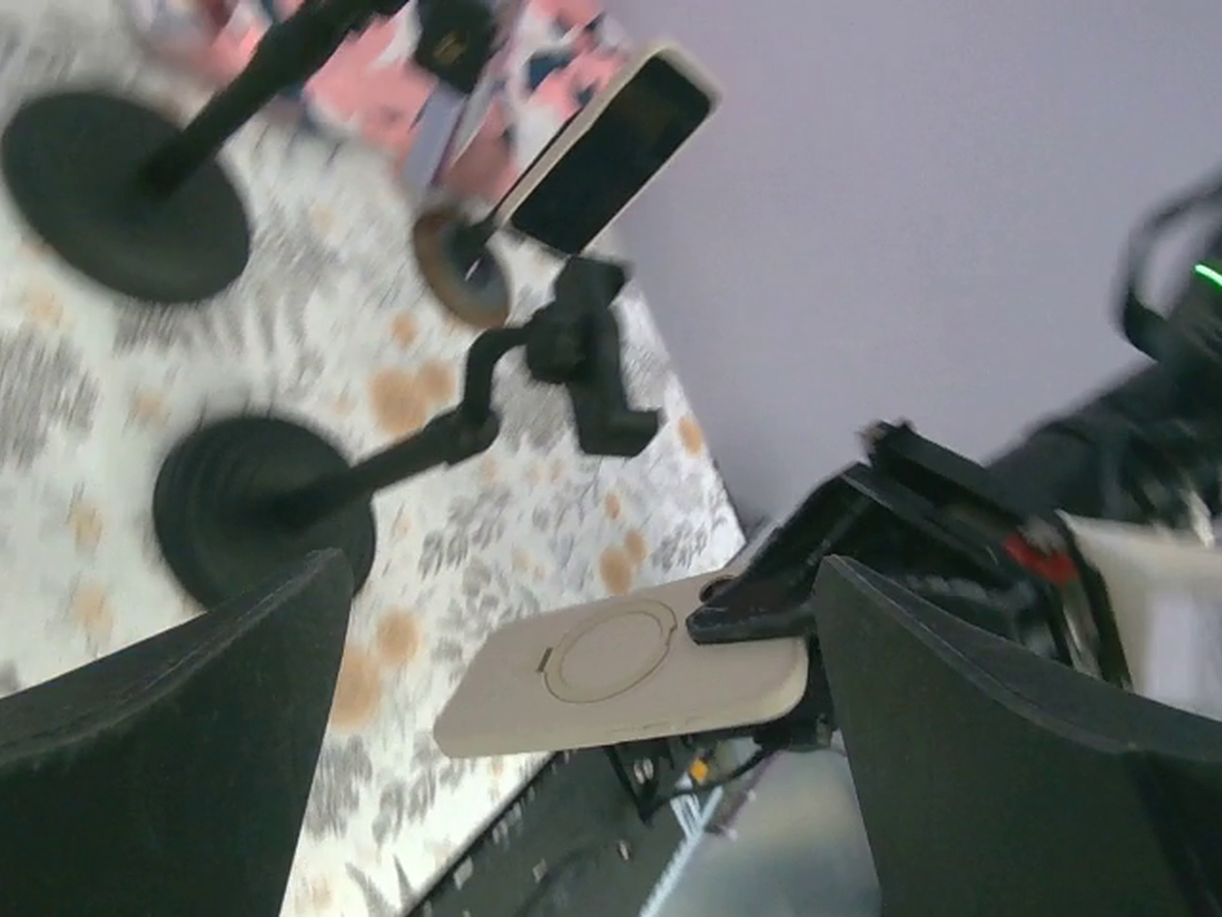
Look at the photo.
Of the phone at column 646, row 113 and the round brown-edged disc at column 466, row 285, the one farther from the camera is the round brown-edged disc.
